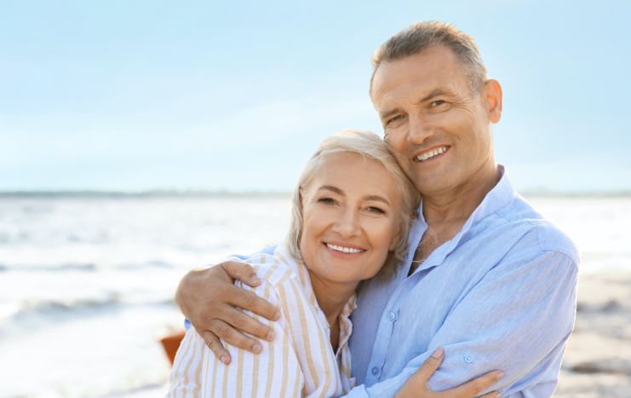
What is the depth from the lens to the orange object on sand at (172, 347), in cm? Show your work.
Edge pixels: (184, 331), (170, 364)
Physical span parallel to the image plane ≈ 18.4 cm
Apparent span = √((184 − 170)² + (364 − 331)²) = 36 px
Focal length ≈ 660 px
Distance = focal length × physical span ÷ apparent span = 660 × 18.4 ÷ 36 = 337.3 cm
